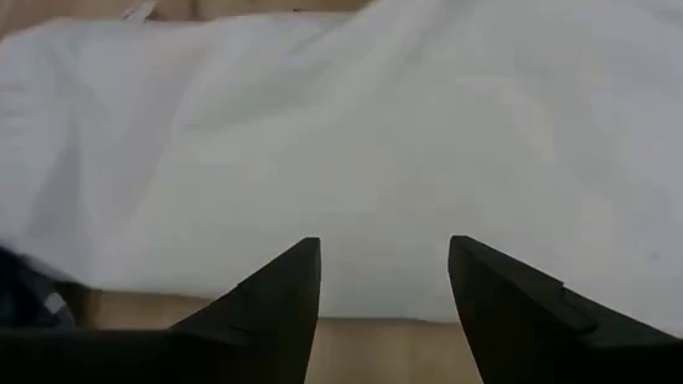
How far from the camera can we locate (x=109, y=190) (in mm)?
172

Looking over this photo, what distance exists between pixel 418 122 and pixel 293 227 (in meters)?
0.066

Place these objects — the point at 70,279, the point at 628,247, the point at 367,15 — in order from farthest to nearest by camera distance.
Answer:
the point at 367,15, the point at 70,279, the point at 628,247

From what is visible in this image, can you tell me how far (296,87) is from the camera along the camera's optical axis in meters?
0.180

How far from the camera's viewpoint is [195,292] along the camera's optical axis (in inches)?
5.84

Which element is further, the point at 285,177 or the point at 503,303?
the point at 285,177

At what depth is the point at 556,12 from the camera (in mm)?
175

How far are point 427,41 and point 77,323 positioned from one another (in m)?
0.186

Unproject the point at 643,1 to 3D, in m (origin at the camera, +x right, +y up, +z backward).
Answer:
(0.130, 0.082, -0.170)

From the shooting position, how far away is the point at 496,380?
0.080 metres

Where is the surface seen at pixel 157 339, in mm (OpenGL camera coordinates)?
(-17, -14, -37)

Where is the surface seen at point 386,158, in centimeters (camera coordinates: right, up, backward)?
(1.8, 1.3, -15.8)

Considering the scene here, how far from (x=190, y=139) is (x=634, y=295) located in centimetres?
17.8

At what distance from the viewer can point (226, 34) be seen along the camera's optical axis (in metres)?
0.193

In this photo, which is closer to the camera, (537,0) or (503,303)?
(503,303)

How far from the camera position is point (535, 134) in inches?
5.99

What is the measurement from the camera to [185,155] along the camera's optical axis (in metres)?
0.175

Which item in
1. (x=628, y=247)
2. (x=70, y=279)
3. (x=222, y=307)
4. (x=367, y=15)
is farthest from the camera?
(x=367, y=15)

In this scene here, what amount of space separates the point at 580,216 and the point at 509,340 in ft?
0.274

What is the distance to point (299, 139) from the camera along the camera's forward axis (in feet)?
0.554

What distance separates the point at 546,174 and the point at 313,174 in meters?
0.088

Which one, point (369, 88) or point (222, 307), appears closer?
point (222, 307)

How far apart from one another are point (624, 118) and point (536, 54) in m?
0.043
